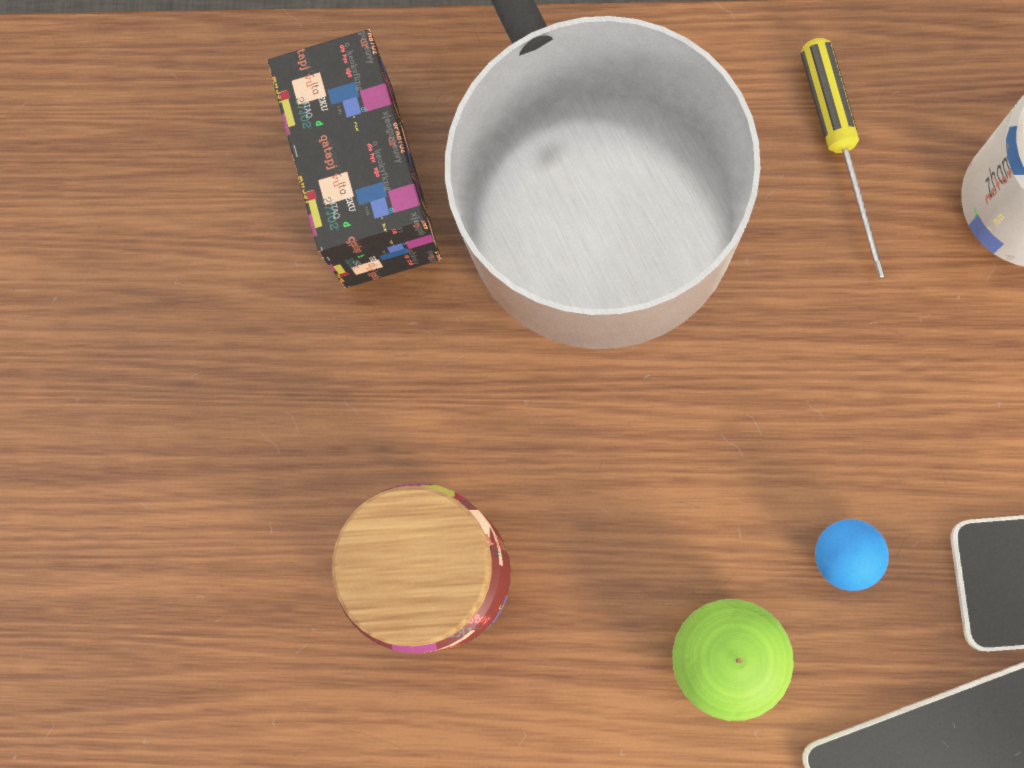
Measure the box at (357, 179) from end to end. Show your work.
Real size ≈ 13.8 cm
Opposite edges: (319, 44), (385, 275)
Size in pixels = sqrt((385 - 319)^2 + (275 - 44)^2) = 240 px
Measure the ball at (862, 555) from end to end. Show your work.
Real size ≈ 3.9 cm
Opposite edges: (815, 555), (888, 555)
Size in pixels = 888 - 815 = 73 px
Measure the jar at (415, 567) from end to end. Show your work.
Real size ≈ 9.5 cm
Opposite edges: (357, 509), (481, 633)
Size in pixels = sqrt((481 - 357)^2 + (633 - 509)^2) = 175 px
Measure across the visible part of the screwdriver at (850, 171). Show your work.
Real size ≈ 15.2 cm
Opposite edges: (813, 39), (881, 277)
Size in pixels = sqrt((881 - 813)^2 + (277 - 39)^2) = 248 px
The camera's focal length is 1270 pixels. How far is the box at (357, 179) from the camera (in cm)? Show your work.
Depth = focal length * real size / size in pixels = 1270 * 13.8 / 240 = 73.0 cm
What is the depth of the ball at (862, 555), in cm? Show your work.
Depth = focal length * real size / size in pixels = 1270 * 3.9 / 73 = 67.8 cm
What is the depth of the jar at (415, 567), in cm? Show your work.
Depth = focal length * real size / size in pixels = 1270 * 9.5 / 175 = 68.9 cm
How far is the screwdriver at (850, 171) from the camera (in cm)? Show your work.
Depth = focal length * real size / size in pixels = 1270 * 15.2 / 248 = 77.8 cm
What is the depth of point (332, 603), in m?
0.74
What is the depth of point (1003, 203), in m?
0.70
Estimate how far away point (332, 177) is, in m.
0.71
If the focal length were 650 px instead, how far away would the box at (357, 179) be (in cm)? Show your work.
Depth = focal length * real size / size in pixels = 650 * 13.8 / 240 = 37.4 cm
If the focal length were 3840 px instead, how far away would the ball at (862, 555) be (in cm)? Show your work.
Depth = focal length * real size / size in pixels = 3840 * 3.9 / 73 = 205.2 cm
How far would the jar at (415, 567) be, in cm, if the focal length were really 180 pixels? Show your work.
Depth = focal length * real size / size in pixels = 180 * 9.5 / 175 = 9.8 cm
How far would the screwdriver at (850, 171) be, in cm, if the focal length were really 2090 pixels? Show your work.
Depth = focal length * real size / size in pixels = 2090 * 15.2 / 248 = 128.1 cm
